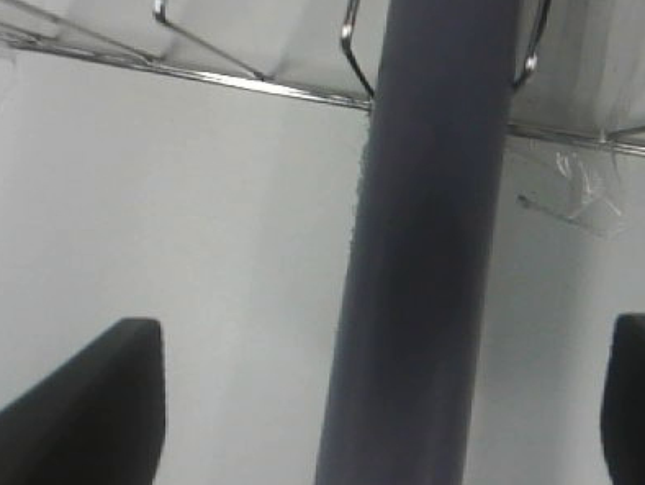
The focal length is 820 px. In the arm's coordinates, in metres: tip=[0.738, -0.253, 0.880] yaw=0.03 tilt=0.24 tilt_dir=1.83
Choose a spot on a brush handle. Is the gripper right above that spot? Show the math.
Brush handle: at (433, 208)
Going straight down, the gripper lands at: (392, 272)
Offset right in the image ≈ 0.008 m
Offset up in the image ≈ 0.014 m
Image right, in the arm's axes = (cos(yaw), sin(yaw)) = (cos(0.03), sin(0.03)) = (1.000, 0.030)
Image up, in the arm's axes = (-sin(yaw), cos(yaw)) = (-0.030, 1.000)
Move = offset right × image right + offset up × image up = 0.008 × (1.000, 0.030) + 0.014 × (-0.030, 1.000) = (0.008, 0.014) m
New position = tip + move = (0.738, -0.253) + (0.008, 0.014) = (0.746, -0.239) m
Distance to move = √(0.008² + 0.014²) = 0.016 m
Lined up (within 0.02 m)? 0.016 < 0.02, so yes
